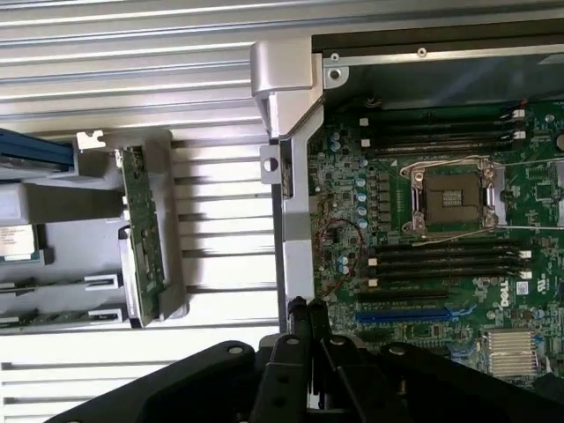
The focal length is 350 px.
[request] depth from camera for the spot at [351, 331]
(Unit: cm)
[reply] 35.6 centimetres.
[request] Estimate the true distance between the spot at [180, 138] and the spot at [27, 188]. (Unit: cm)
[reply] 16.6 centimetres.
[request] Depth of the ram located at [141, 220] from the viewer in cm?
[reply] 31.4 centimetres.
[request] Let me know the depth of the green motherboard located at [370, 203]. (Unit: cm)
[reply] 35.2 centimetres.
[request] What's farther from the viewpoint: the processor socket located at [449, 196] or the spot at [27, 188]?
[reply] The processor socket located at [449, 196].
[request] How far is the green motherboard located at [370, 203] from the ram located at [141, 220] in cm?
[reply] 22.1 centimetres.
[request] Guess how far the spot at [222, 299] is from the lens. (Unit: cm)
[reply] 37.8 centimetres.
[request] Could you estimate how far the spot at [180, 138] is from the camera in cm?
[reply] 37.4 centimetres.
